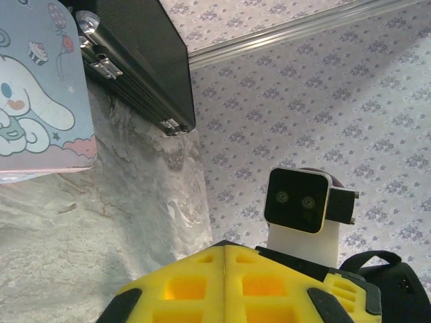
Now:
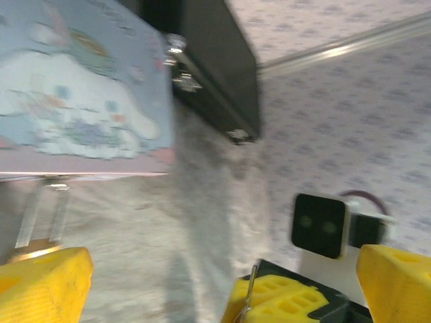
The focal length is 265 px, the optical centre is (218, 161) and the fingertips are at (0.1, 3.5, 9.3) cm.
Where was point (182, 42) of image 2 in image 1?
[93, 19]
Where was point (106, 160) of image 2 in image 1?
[3, 156]
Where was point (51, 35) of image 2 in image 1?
out of view
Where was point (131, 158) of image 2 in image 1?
[39, 152]
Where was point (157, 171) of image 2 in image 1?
[76, 166]
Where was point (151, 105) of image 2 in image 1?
[61, 90]
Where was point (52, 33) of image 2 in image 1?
out of view
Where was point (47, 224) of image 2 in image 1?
out of view
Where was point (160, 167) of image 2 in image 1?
[80, 162]
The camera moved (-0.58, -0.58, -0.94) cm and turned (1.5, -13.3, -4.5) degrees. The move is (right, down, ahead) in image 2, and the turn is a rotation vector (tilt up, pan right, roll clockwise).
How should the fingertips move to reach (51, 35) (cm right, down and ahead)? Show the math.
In image 1: out of view, so can't triangulate
Estimated depth ≈ 14.6 cm
Right of the camera ≈ -9.3 cm
Down from the camera ≈ -7.1 cm
From the fingertips = (right, down, depth) − fingertips = (-9.3, -7.1, 14.6) − (0.1, 3.5, 9.3) = (-9.4, -10.6, 5.3) cm
Is that point where the fingertips would close? no
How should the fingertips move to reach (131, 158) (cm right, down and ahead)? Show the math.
In image 1: (39, 152)
Lens distortion: small, but the parallax is too slight for a reliable depth
Estimated depth ≈ 18.9 cm
Right of the camera = (x − centre x) × depth / focal length = (131 − 218) × 18.9 / 265 = -6.2 cm
Down from the camera = (y − centre y) × depth / focal length = (158 − 161) × 18.9 / 265 = -0.2 cm
From the fingertips = (right, down, depth) − fingertips = (-6.2, -0.2, 18.9) − (0.1, 3.5, 9.3) = (-6.3, -3.7, 9.6) cm
Is that point where the fingertips would close? no
